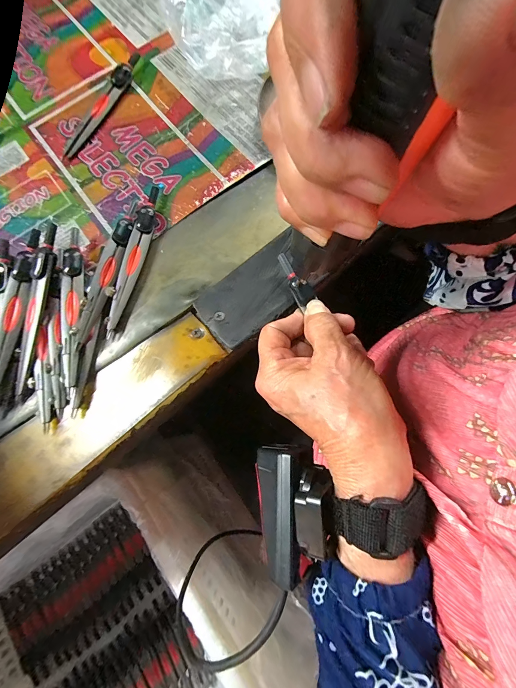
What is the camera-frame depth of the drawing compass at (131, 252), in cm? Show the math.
Opposite edges: (154, 185), (111, 333)
True size parallel to the image plane: about 12.3 cm
Size in the image = sqrt((154 - 111)^2 + (333 - 185)^2) = 154 px
Focal length: about 290 px
Distance from the camera = focal length * true size / size in the image = 290 * 12.3 / 154 = 23.2 cm
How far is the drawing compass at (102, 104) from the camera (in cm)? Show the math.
Opposite edges: (138, 52), (70, 160)
True size parallel to the image plane: about 12.0 cm
Size in the image = sqrt((138 - 70)^2 + (160 - 52)^2) = 128 px
Distance from the camera = focal length * true size / size in the image = 290 * 12.0 / 128 = 27.2 cm
